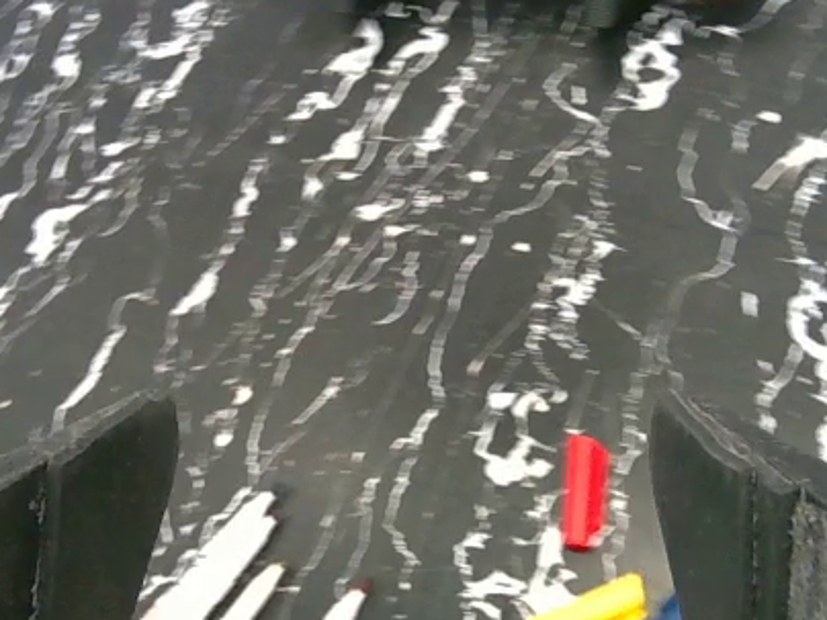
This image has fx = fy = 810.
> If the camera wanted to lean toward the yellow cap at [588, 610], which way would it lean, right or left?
Right
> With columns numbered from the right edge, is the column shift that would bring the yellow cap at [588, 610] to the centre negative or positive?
Positive
